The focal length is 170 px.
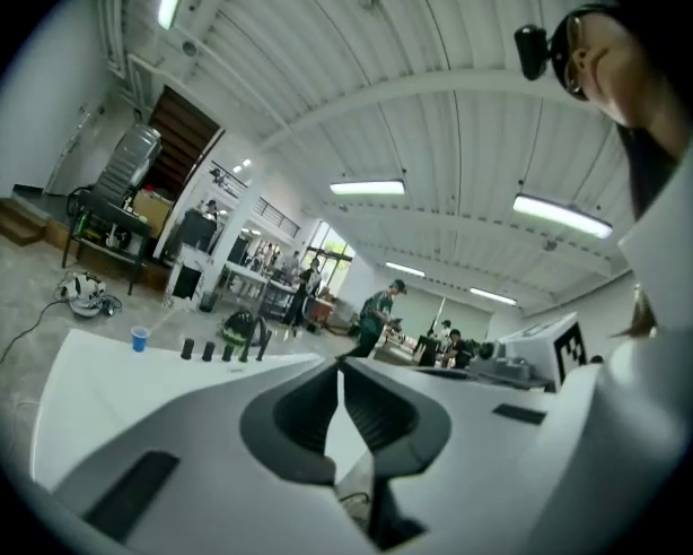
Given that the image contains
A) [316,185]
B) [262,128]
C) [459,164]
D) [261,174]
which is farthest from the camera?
[316,185]

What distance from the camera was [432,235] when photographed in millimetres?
3036

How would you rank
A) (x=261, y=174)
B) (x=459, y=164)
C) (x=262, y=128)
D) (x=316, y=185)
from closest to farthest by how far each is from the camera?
1. (x=459, y=164)
2. (x=262, y=128)
3. (x=261, y=174)
4. (x=316, y=185)

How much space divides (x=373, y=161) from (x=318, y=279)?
7.949 ft

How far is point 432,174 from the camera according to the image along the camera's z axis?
69.13 inches

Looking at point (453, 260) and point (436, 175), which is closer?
point (436, 175)

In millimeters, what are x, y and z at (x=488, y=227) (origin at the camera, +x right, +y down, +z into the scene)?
(1986, -685, 1949)

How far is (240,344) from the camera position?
1759 millimetres

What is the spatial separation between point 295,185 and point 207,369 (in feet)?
10.658

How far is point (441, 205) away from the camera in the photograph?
2.180 meters

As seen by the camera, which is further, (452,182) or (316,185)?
(316,185)

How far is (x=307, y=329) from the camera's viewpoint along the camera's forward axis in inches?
157.67

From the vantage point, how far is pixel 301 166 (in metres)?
2.619

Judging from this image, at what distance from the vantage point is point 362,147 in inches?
71.18

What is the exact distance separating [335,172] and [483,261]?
3.291 m

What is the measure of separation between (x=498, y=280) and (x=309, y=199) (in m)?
4.569

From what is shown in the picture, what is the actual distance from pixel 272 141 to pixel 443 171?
2.336m

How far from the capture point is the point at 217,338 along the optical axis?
5.481 ft

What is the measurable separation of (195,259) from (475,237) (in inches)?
162.76

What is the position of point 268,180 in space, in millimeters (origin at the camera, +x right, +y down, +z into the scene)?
(-1338, -1668, 2516)

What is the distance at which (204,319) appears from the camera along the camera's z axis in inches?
73.77

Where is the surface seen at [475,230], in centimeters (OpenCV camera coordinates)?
(186.9, -67.6, 208.6)

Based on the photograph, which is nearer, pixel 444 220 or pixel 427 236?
pixel 444 220
